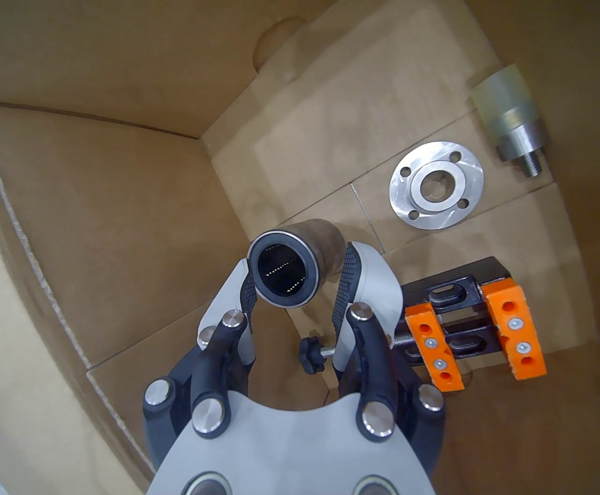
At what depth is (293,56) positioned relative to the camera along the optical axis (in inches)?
6.53

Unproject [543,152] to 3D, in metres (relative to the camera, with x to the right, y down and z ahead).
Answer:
(0.158, -0.063, 0.133)

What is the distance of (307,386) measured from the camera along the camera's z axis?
210mm

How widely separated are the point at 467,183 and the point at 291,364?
197 mm

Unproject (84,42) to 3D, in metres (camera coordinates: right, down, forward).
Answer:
(-0.114, -0.112, 0.106)

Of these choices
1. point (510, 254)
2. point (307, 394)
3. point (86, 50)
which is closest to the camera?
point (86, 50)

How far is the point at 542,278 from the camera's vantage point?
0.145 m

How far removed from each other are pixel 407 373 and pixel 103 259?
155mm

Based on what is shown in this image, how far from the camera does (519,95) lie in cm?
10.7

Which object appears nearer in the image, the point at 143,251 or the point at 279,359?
the point at 143,251

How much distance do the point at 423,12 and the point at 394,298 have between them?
0.182m

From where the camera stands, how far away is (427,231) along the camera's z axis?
0.550 ft

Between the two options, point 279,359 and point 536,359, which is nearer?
point 536,359

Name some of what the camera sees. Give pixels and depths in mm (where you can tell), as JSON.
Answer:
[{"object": "box walls", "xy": [117, 196], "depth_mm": 139}, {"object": "dark hollow cylinder", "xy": [286, 269]}, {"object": "pale cap", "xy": [511, 123], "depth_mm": 116}, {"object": "silver flange", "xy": [435, 185], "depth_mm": 157}]

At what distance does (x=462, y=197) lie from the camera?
14.8 centimetres

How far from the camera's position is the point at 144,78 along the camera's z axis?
14.2cm

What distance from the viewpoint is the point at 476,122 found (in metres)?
0.140

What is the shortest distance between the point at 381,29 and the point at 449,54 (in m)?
0.048
